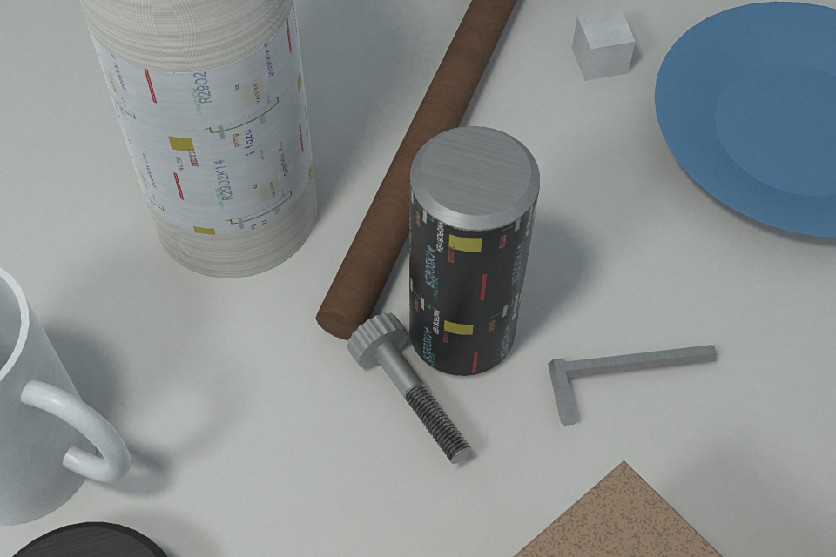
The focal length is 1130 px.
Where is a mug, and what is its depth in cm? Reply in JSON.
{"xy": [37, 435], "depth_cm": 46.7}
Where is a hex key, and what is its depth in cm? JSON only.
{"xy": [613, 365], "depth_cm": 55.2}
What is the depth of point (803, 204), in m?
0.603
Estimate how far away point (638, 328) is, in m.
0.572
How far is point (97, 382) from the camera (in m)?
0.553
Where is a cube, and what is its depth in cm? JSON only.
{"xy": [603, 44], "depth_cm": 64.0}
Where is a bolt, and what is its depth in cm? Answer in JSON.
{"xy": [386, 352], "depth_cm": 54.0}
